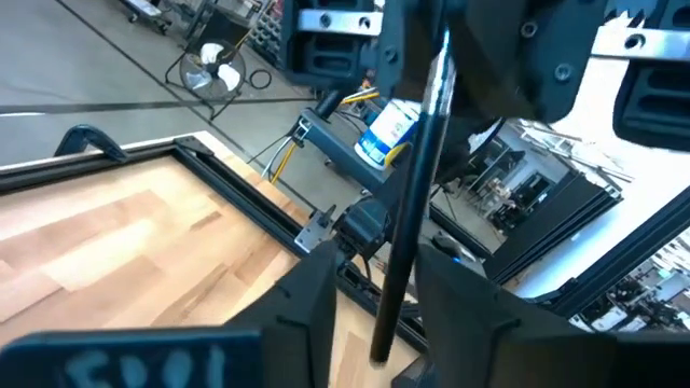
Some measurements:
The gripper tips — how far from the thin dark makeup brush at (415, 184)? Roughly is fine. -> 1 in.
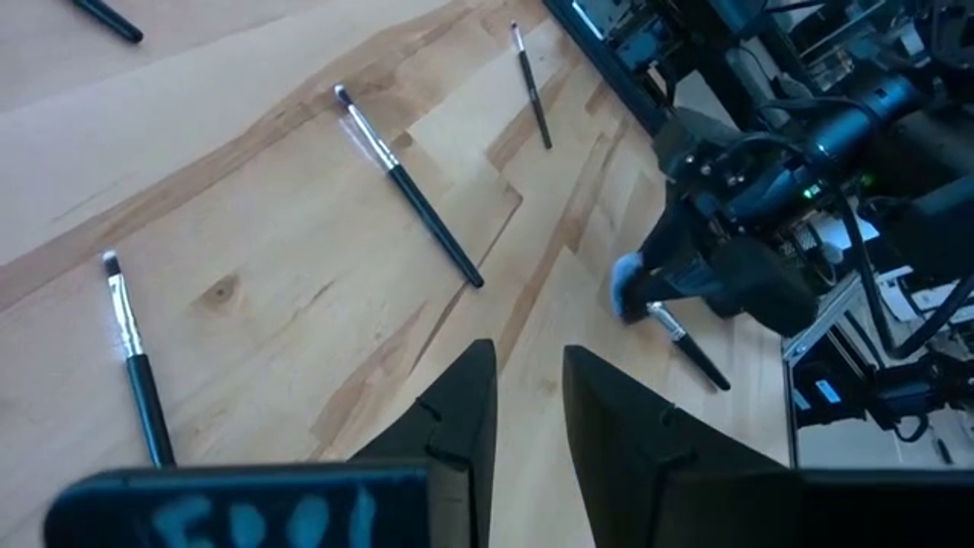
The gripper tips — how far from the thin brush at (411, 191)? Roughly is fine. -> 7 in.
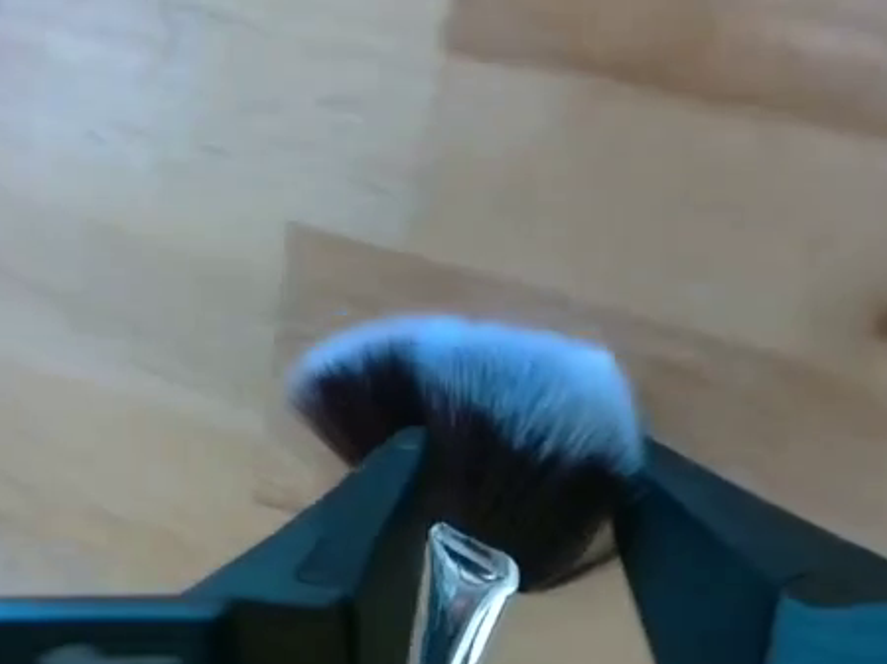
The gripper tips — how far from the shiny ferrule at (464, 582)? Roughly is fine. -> 1 in.
